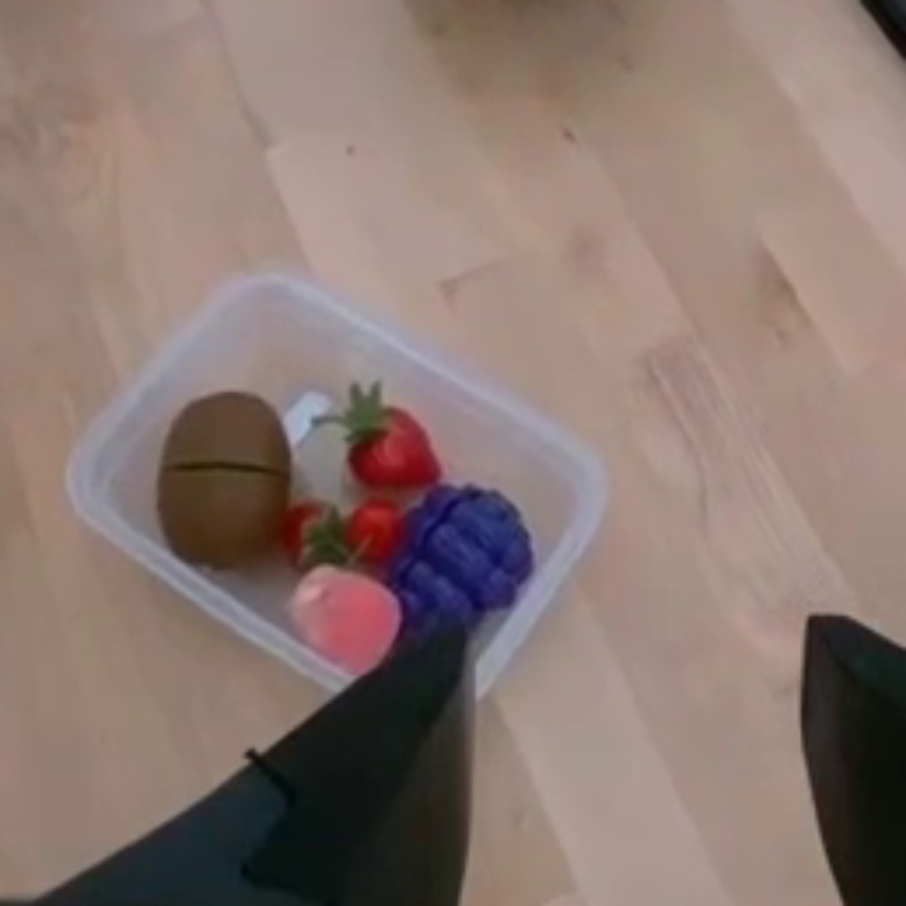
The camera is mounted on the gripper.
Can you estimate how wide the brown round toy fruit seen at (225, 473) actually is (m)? 0.047
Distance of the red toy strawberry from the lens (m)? 0.430
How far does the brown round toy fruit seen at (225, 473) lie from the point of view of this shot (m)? 0.403
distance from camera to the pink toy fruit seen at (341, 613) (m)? 0.382
